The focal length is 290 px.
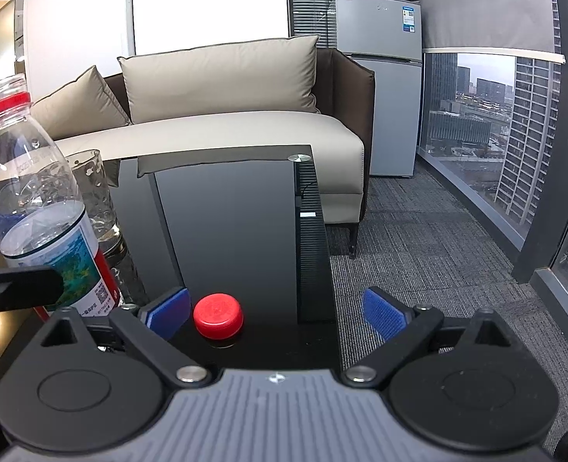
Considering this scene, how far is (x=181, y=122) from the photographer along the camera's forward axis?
101.9 cm

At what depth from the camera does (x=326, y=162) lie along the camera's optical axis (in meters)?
0.760

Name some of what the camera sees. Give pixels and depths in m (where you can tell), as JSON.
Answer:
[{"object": "red cap", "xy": [218, 315], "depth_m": 0.173}, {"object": "black glass table", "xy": [233, 225]}, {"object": "bottle", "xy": [43, 210], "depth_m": 0.101}, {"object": "beige sofa", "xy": [221, 125], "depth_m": 0.946}, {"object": "small fridge", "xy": [380, 74]}]

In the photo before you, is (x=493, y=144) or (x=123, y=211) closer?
(x=123, y=211)

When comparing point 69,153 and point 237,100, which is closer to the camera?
point 69,153

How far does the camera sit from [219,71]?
3.549ft

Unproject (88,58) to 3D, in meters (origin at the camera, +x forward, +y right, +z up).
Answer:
(1.227, -1.202, 1.055)

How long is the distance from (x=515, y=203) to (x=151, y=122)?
151.8 cm

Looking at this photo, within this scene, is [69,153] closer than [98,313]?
No

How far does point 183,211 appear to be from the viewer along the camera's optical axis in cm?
32.9

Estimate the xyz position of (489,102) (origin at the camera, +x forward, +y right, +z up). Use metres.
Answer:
(0.867, 0.842, 0.510)

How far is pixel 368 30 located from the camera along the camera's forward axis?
113.4 centimetres

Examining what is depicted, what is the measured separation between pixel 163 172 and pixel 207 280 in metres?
0.303

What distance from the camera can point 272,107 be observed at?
1168 millimetres

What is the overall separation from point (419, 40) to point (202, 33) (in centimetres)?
115.4

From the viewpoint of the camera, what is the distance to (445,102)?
120.6 cm

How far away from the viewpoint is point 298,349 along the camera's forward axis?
16.7 centimetres

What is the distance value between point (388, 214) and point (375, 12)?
1.010m
